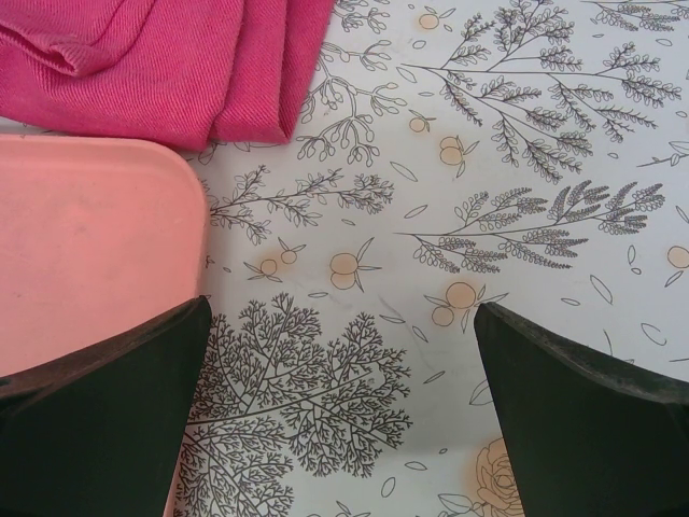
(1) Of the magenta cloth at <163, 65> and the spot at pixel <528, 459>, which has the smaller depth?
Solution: the spot at pixel <528, 459>
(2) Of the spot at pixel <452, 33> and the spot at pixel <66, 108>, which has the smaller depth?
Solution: the spot at pixel <66, 108>
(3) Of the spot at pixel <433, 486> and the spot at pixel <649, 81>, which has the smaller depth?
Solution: the spot at pixel <433, 486>
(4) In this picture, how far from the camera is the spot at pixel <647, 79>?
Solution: ~18.8 cm
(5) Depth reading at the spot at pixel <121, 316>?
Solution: ~16.5 cm
